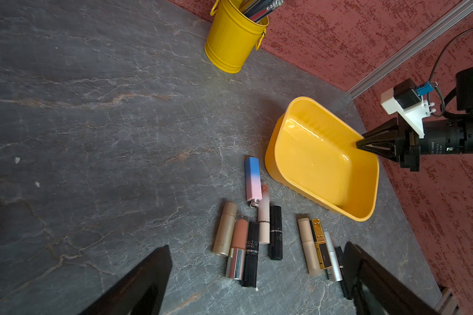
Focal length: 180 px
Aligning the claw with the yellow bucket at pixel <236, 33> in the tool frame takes 39 mm to the left and 120 mm up.
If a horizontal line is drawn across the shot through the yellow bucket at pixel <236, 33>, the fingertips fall below it.
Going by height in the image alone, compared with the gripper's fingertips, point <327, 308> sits lower.
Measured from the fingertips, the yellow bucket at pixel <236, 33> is 360 mm away.
